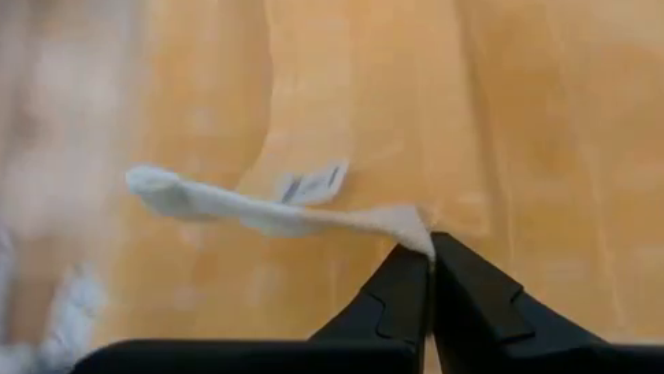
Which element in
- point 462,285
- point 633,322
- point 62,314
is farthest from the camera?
point 62,314

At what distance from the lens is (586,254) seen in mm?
171

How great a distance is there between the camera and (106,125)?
29.0 centimetres

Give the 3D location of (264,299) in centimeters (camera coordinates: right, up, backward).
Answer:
(-3.1, -5.2, -21.1)

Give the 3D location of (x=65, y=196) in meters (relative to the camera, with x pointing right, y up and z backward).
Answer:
(-0.161, -0.006, -0.285)

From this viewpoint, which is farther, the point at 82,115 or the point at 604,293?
the point at 82,115

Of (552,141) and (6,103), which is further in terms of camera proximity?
(6,103)

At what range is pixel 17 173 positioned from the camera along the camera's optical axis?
1.012 ft

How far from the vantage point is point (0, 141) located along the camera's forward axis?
32.4 centimetres

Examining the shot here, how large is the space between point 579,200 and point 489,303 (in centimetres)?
13.6

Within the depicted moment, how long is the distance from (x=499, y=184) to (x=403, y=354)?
16.6 centimetres

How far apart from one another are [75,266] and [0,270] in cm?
5.4

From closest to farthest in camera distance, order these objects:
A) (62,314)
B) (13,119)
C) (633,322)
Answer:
(633,322) < (62,314) < (13,119)

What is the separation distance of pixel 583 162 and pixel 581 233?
0.032 meters

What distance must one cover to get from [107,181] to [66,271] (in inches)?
2.14

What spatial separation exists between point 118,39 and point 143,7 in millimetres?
27

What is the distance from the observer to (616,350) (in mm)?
33

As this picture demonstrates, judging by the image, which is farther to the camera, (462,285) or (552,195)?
(552,195)

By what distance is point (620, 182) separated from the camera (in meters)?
0.175

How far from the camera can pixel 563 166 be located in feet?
0.605

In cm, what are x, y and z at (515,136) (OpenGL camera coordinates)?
(8.3, 2.3, -19.4)

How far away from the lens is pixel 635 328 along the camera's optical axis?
158 mm

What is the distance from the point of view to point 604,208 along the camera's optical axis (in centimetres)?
17.4
